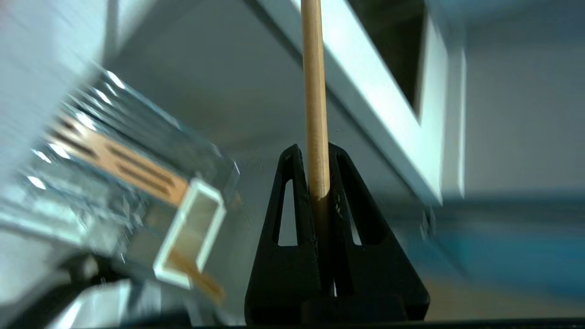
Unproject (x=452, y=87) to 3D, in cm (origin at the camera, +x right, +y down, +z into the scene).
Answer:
(43.1, -22.1, 79.2)

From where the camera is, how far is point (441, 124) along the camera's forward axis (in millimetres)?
752

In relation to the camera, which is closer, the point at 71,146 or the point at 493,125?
the point at 71,146

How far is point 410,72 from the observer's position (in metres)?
0.714

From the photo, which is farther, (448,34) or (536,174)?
(448,34)

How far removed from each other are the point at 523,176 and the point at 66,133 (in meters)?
0.811

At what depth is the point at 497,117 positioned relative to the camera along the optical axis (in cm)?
67.5

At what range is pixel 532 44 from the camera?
2.289 feet

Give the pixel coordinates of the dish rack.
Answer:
(114,151)

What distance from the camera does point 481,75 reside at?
75.2 centimetres

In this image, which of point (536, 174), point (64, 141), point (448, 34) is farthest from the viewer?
point (448, 34)

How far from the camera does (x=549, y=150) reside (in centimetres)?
57.9

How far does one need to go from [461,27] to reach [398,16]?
0.716 feet

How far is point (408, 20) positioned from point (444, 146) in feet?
1.179

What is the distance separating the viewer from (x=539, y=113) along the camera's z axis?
62.0 cm

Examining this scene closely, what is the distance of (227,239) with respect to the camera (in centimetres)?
61.5

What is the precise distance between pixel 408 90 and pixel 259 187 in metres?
0.401

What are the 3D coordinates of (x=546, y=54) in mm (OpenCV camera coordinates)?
(577, -260, 665)
